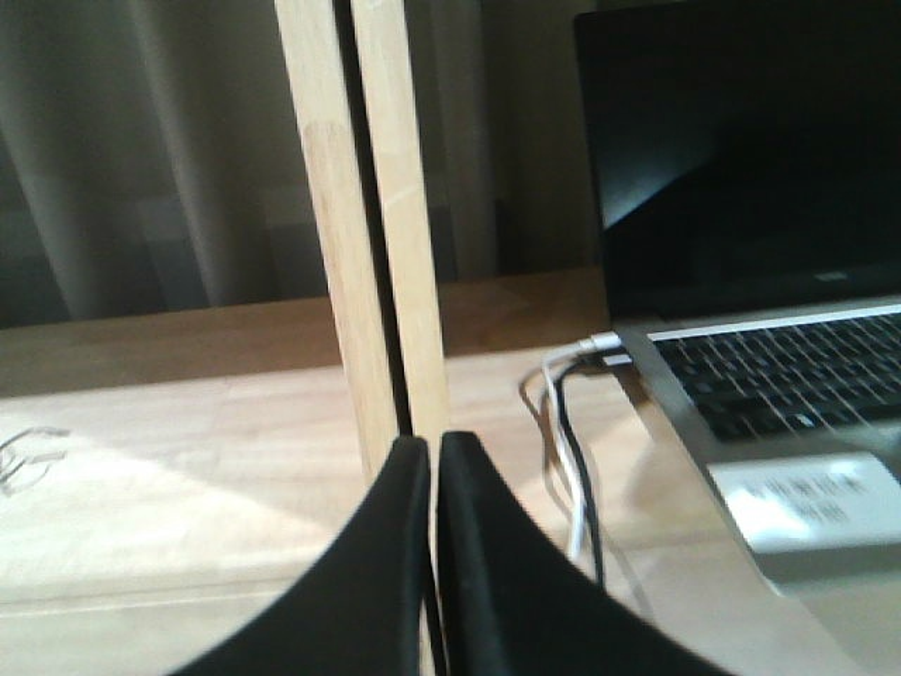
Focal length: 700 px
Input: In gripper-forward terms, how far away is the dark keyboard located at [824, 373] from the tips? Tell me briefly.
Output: Close to 257 mm.
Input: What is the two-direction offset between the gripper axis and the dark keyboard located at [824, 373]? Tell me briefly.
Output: You'd move 227 mm right and 110 mm down.
